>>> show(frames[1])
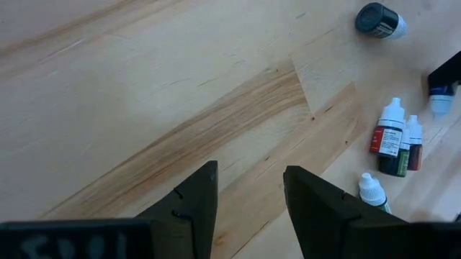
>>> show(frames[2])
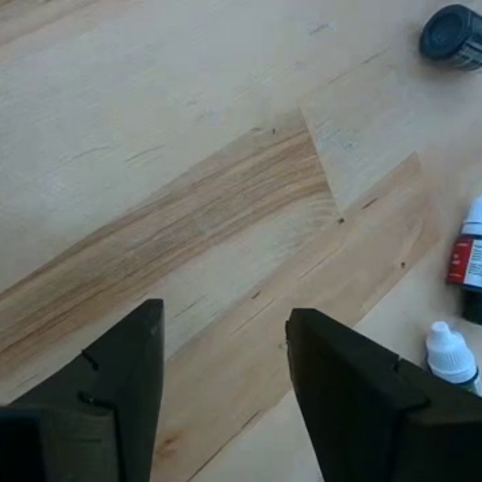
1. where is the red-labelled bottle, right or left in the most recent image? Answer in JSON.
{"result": "right"}
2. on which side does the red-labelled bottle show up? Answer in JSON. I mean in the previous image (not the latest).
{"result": "right"}
